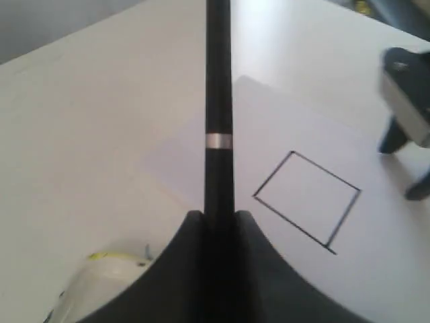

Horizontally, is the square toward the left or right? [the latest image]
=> right
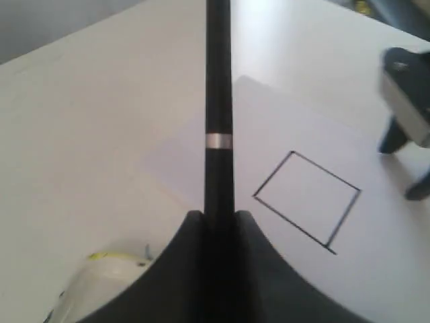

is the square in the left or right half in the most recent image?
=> right
